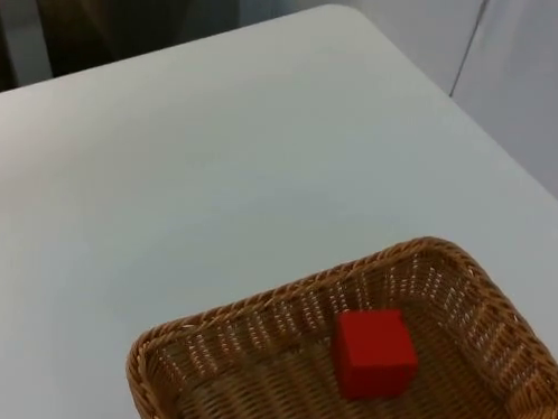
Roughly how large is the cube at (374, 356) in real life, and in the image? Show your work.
Physical size ≈ 6.7 cm
Edges: (373, 310), (376, 397)
Size in pixels = √((376 − 373)² + (397 − 310)²) = 87 px
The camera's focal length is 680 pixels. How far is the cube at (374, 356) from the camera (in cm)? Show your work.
Depth = focal length × physical size ÷ size in pixels = 680 × 6.7 ÷ 87 = 52.4 cm
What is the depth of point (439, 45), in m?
0.758
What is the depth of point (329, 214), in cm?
66.1
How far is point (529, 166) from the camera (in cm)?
70.7
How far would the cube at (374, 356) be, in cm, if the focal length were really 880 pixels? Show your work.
Depth = focal length × physical size ÷ size in pixels = 880 × 6.7 ÷ 87 = 67.8 cm
